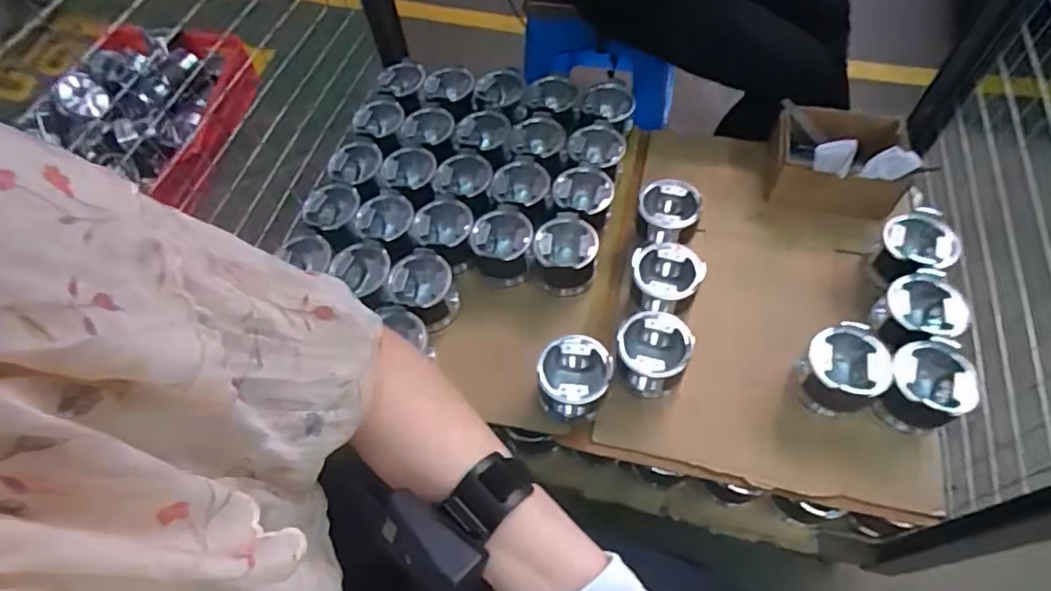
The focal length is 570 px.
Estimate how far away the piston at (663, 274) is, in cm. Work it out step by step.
Edge pixels: (630, 275), (705, 275)
Actual span ≈ 11.3 cm
Span in pixels = 705 - 630 = 75 px
Distance = focal length × actual span / span in pixels = 570 × 11.3 / 75 = 85.9 cm
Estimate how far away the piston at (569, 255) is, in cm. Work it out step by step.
Edge pixels: (565, 213), (565, 296)
Actual span ≈ 13.2 cm
Span in pixels = 296 - 213 = 83 px
Distance = focal length × actual span / span in pixels = 570 × 13.2 / 83 = 90.7 cm
